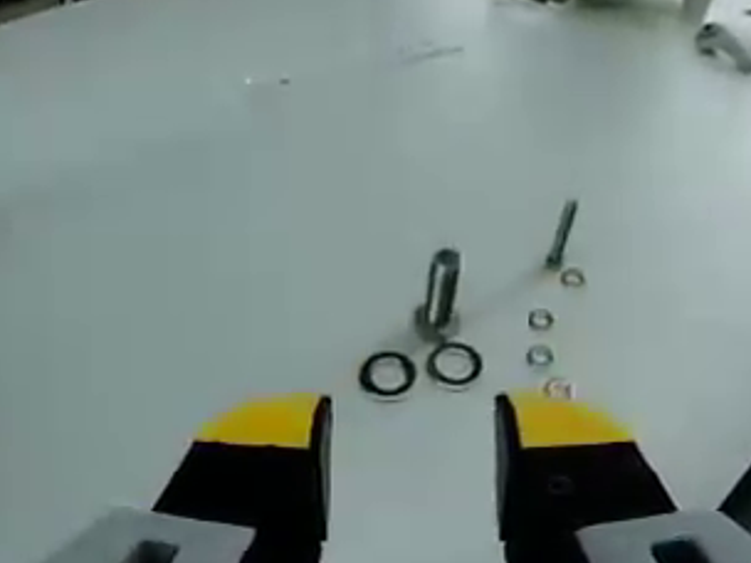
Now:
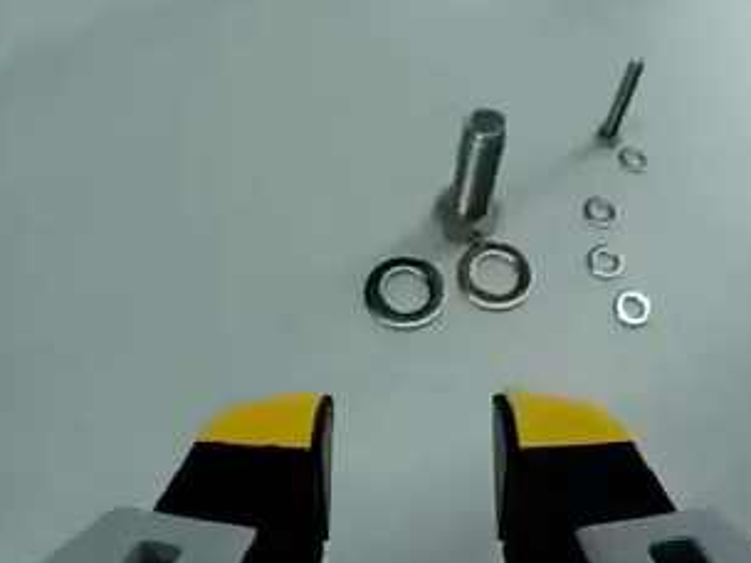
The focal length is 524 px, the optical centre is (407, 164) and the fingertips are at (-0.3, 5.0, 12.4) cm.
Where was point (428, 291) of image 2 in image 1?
[405, 375]
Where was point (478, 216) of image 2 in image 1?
[442, 323]
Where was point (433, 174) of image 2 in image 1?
[410, 292]
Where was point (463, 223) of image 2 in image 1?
[432, 328]
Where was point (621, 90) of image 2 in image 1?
[561, 225]
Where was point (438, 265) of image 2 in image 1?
[413, 358]
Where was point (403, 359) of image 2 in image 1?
[387, 425]
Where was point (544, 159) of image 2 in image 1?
[501, 279]
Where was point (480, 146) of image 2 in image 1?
[442, 275]
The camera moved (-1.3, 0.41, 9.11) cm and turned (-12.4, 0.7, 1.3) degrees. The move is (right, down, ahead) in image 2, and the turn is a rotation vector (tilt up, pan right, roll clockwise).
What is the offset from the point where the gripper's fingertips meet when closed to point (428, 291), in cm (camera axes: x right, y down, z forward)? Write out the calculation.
Match in image 1: (405, 375)
Lens distortion: too large to triangulate
Estimated depth: about 23.3 cm
Right of the camera: about 0.9 cm
Down from the camera: about 5.8 cm
From the fingertips = (right, down, depth) - fingertips = (0.9, 5.8, 23.3) - (-0.3, 5.0, 12.4) = (1.2, 0.8, 10.9) cm
Between the fingers? no
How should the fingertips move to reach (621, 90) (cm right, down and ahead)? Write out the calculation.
Match in image 1: (561, 225)
Lens distortion: too large to triangulate
Estimated depth: about 27.6 cm
Right of the camera: about 12.0 cm
Down from the camera: about -4.2 cm
From the fingertips = (right, down, depth) - fingertips = (12.0, -4.2, 27.6) - (-0.3, 5.0, 12.4) = (12.3, -9.2, 15.2) cm
Between the fingers? no
